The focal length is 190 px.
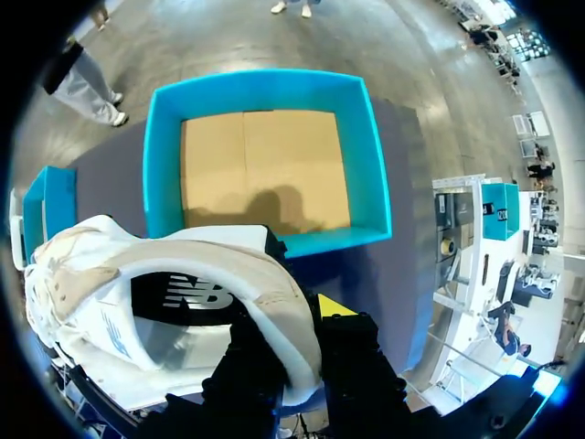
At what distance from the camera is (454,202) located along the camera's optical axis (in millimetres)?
899

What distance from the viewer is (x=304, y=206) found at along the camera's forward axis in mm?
395

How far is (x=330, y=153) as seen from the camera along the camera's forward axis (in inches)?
15.83

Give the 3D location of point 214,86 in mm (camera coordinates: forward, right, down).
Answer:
(234, -153, -232)

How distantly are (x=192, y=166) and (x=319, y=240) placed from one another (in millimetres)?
292

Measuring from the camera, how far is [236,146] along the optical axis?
0.351m

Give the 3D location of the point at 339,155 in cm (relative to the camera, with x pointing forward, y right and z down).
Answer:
(40.8, 7.7, -15.7)

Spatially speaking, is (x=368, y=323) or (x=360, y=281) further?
(x=360, y=281)

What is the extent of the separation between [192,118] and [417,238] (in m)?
0.651

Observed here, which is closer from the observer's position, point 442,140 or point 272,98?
point 272,98

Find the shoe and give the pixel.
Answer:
(90, 274)

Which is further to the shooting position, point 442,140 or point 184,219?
point 442,140

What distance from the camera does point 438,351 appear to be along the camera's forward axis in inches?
69.63

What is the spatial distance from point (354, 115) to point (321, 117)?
3.79 inches

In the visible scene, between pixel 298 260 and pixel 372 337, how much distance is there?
0.335 m

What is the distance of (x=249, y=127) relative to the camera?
1.161 ft

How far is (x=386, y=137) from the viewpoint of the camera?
17.50 inches

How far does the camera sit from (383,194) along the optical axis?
0.960 feet
